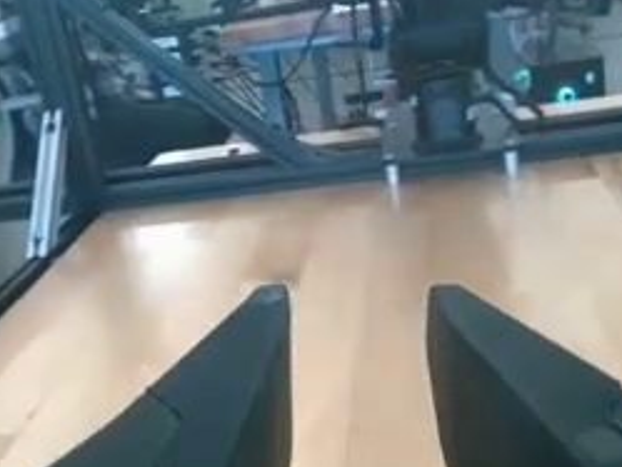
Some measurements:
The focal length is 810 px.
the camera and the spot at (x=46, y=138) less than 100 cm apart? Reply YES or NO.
YES
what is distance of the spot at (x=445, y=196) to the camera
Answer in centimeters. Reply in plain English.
The spot at (x=445, y=196) is at a depth of 67.4 cm.
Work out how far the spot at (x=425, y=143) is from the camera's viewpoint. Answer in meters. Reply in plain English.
The distance from the camera to the spot at (x=425, y=143) is 0.739 m.
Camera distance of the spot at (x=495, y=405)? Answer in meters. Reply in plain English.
The spot at (x=495, y=405) has a depth from the camera of 0.080 m.
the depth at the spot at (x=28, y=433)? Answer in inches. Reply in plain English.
The spot at (x=28, y=433) has a depth from the camera of 17.7 in.
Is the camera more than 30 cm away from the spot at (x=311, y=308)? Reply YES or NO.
YES
